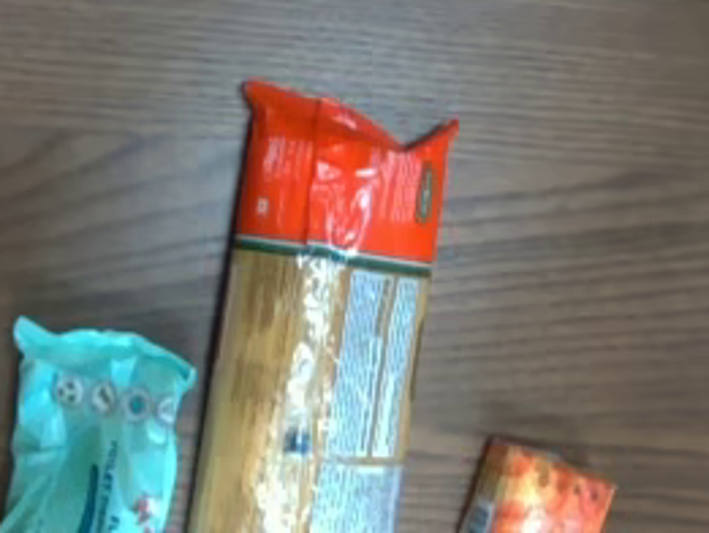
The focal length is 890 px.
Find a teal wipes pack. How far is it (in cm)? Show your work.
Location: (107, 384)
Edges: (14, 478), (169, 501)
Size in the image = √((169 − 14)² + (501 − 478)²) = 157 px
True size ≈ 6.2 cm
Depth = focal length × true size / size in the image = 890 × 6.2 / 157 = 35.1 cm
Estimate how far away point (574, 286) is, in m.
0.41
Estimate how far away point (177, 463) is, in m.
0.38
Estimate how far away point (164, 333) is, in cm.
37.9
